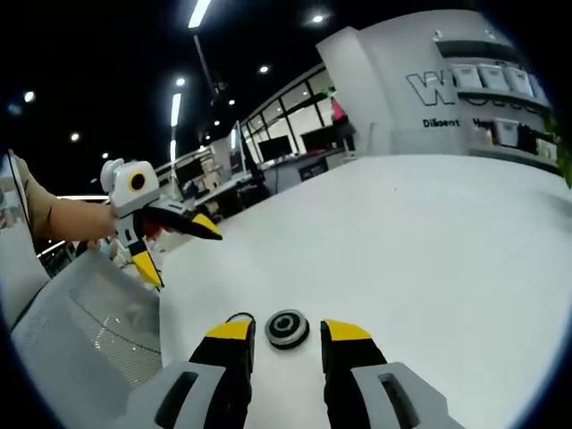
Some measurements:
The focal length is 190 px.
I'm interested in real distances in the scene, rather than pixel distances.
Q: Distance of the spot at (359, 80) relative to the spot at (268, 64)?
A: The Euclidean distance from the spot at (268, 64) to the spot at (359, 80) measures 169.2 centimeters.
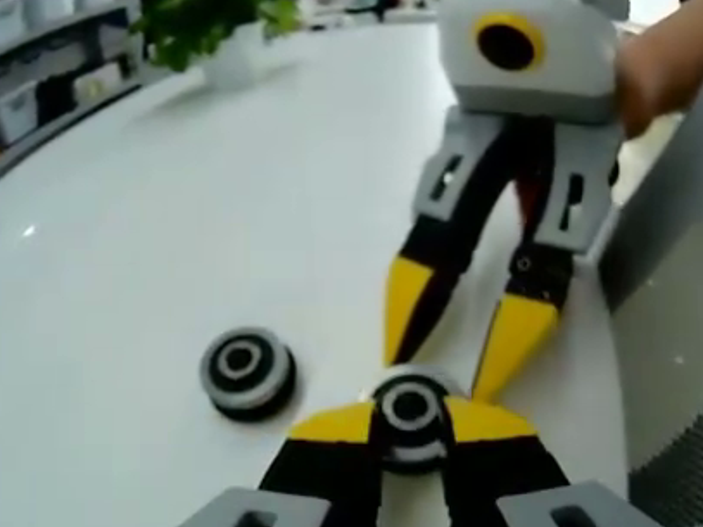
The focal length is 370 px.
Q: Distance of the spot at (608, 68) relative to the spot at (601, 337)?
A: The Euclidean distance from the spot at (601, 337) to the spot at (608, 68) measures 12.7 centimeters.
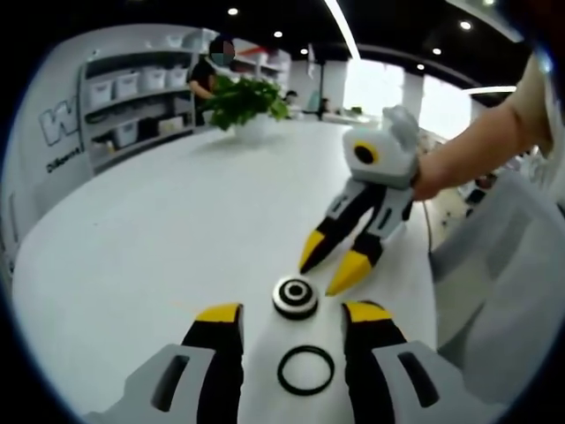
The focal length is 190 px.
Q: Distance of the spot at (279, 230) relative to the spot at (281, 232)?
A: The Euclidean distance from the spot at (281, 232) to the spot at (279, 230) measures 0.4 centimeters.
